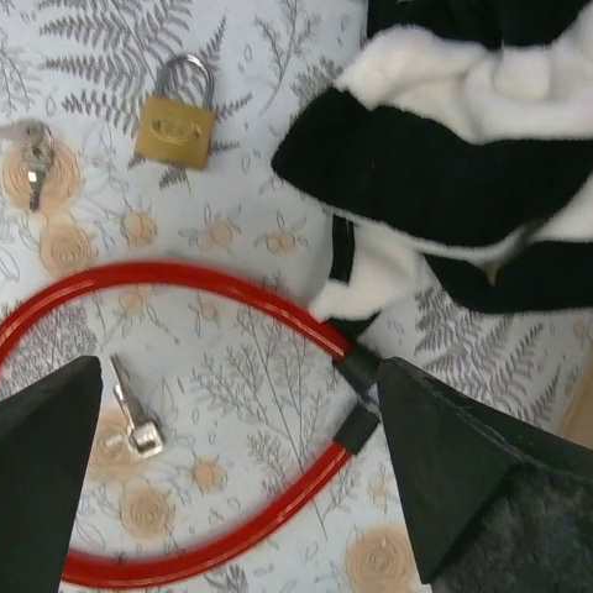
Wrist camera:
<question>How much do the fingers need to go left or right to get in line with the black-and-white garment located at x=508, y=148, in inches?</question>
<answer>Close to 4.4 in right.</answer>
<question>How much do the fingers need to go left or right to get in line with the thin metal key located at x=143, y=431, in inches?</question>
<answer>Close to 2.0 in left.</answer>
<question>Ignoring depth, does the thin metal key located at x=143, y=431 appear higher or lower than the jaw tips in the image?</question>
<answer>In the image, the thin metal key located at x=143, y=431 appears lower than the jaw tips.</answer>
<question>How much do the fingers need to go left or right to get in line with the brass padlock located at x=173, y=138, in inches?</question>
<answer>Close to 1.4 in left.</answer>
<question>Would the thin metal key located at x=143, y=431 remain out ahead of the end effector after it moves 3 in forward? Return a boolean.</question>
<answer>False</answer>
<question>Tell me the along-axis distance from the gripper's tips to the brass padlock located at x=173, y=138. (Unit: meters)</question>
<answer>0.158 m or so.</answer>
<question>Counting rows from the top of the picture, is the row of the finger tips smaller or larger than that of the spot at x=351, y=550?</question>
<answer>The row number is smaller for the finger tips.</answer>
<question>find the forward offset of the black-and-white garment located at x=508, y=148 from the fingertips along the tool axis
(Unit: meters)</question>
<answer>0.111 m along the approach axis.</answer>
